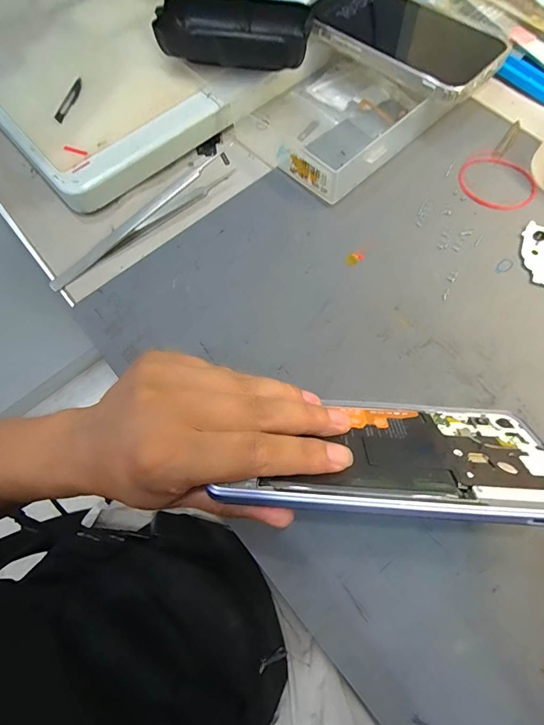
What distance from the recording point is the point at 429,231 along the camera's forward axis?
0.855 feet

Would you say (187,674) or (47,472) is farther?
(187,674)

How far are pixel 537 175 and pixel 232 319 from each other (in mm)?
246

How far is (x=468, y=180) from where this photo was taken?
27.5cm

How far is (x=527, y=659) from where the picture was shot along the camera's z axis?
0.178 metres

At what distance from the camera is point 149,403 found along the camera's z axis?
0.160 m

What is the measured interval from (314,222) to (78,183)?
16.5 cm

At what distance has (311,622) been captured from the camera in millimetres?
185

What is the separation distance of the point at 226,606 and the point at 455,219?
400mm

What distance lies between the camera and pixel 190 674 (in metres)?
0.325

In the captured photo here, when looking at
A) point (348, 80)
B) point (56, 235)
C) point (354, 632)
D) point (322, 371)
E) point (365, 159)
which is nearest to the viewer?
point (354, 632)

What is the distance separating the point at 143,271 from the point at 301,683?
0.453 meters

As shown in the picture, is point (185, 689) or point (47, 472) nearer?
point (47, 472)

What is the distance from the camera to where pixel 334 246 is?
259 mm

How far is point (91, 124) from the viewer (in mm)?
277

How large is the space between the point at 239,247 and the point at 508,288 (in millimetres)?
178

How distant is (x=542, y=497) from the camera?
6.13 inches

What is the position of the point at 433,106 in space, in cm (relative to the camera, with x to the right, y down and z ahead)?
(12.2, -19.4, 28.7)

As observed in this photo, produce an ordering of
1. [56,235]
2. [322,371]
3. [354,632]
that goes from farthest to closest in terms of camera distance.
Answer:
[56,235] → [322,371] → [354,632]

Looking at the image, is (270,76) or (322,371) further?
(270,76)

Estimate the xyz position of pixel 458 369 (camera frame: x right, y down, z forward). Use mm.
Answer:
(112, 4, 227)

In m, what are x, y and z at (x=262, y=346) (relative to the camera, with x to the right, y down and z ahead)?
(-0.006, -0.010, 0.235)

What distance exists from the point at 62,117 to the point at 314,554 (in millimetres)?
340
